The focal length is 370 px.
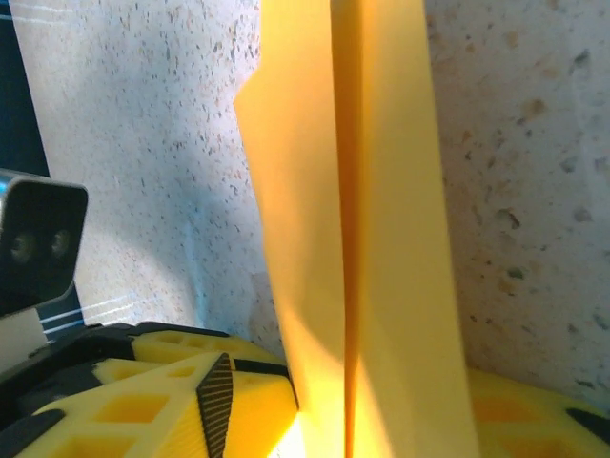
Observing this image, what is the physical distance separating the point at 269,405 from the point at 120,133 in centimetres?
19.8

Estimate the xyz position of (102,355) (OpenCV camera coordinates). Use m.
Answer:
(-0.078, 0.047, 0.142)

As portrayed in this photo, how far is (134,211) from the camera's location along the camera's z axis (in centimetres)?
24.7

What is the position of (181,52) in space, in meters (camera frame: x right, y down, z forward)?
(-0.051, -0.074, 0.152)

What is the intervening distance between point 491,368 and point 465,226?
0.101ft

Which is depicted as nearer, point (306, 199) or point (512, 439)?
point (512, 439)

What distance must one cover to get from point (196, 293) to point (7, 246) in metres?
0.095

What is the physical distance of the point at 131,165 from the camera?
0.764 ft

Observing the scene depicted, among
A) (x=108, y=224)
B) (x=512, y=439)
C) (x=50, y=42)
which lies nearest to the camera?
(x=512, y=439)

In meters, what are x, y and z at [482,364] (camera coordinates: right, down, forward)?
(0.038, 0.028, 0.080)

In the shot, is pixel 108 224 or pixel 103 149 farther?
pixel 108 224

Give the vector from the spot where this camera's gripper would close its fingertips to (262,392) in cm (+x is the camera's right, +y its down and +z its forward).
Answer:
(-1.5, 1.5, 2.4)

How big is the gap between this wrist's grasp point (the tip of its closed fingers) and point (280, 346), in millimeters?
51

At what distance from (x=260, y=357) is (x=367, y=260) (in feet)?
0.264

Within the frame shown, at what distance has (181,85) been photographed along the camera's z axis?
158 millimetres

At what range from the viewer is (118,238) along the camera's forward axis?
0.295 meters

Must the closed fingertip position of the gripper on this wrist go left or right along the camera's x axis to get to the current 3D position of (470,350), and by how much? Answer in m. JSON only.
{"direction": "right", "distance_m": 0.034}

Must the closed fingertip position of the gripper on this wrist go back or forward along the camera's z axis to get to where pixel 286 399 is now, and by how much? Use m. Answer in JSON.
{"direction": "forward", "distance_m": 0.030}

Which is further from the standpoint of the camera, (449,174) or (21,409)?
(21,409)

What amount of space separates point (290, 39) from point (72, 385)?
11.1cm

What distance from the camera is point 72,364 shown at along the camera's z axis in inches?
5.30

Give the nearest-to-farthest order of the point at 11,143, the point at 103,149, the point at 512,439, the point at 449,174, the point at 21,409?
the point at 512,439 → the point at 449,174 → the point at 21,409 → the point at 103,149 → the point at 11,143

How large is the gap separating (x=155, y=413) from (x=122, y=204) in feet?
0.754

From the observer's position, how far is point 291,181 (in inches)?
3.93

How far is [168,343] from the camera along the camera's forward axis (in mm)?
145

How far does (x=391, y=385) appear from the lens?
80 millimetres

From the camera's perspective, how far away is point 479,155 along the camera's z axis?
0.071 metres
